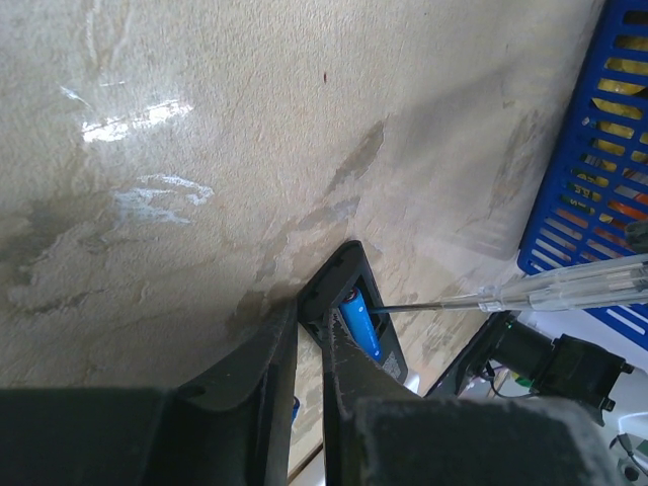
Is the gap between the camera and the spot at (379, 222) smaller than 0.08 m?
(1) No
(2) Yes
(1)
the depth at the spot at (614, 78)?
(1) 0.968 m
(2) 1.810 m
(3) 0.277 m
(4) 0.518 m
(3)
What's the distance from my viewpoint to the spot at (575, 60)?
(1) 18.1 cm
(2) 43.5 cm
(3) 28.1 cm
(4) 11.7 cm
(3)
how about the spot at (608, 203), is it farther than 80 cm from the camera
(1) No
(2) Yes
(1)
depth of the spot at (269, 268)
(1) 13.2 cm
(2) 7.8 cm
(1)
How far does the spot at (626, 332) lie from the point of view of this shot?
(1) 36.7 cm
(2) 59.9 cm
(1)
